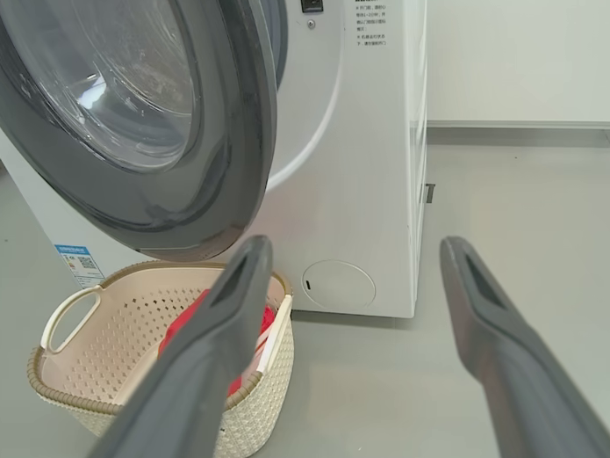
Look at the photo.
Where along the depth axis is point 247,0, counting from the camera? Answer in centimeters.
24.8 centimeters

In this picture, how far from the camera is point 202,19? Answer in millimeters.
266 millimeters

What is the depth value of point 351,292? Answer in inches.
23.6 inches

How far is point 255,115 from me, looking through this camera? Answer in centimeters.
28.8 centimeters

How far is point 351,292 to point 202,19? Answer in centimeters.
41.6 centimeters

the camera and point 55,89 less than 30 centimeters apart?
no

